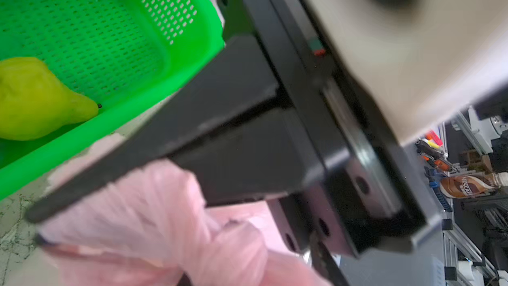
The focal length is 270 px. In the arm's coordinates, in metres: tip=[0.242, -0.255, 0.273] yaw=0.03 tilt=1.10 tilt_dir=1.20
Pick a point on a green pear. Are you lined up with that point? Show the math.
Green pear: at (24, 103)
Spot straight below the gripper: (110, 261)
Offset right in the image ≈ -0.103 m
Offset up in the image ≈ 0.107 m
Image right, in the arm's axes = (cos(yaw), sin(yaw)) = (cos(0.03), sin(0.03)) = (1.000, 0.030)
Image up, in the arm's axes = (-sin(yaw), cos(yaw)) = (-0.030, 1.000)
Move = offset right × image right + offset up × image up = -0.103 × (1.000, 0.030) + 0.107 × (-0.030, 1.000) = (-0.106, 0.104) m
Target = tip + move = (0.242, -0.255) + (-0.106, 0.104) = (0.136, -0.151) m
Length of the move = √((-0.106)² + 0.104²) = 0.148 m
Lined up (within 0.02 m)? 0.148 ≥ 0.02, so no
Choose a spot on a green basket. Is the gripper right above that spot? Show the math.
Green basket: at (124, 44)
Spot straight below the gripper: (110, 261)
Offset right in the image ≈ -0.041 m (measured in the arm's xy plane; from this camera angle, the point appears right of the landing spot)
Offset up in the image ≈ 0.236 m
Image right, in the arm's axes = (cos(yaw), sin(yaw)) = (cos(0.03), sin(0.03)) = (1.000, 0.030)
Image up, in the arm's axes = (-sin(yaw), cos(yaw)) = (-0.030, 1.000)
Move = offset right × image right + offset up × image up = -0.041 × (1.000, 0.030) + 0.236 × (-0.030, 1.000) = (-0.048, 0.235) m
Target = tip + move = (0.242, -0.255) + (-0.048, 0.235) = (0.194, -0.020) m
Length of the move = √((-0.048)² + 0.235²) = 0.240 m
Lined up (within 0.02 m)? 0.240 ≥ 0.02, so no
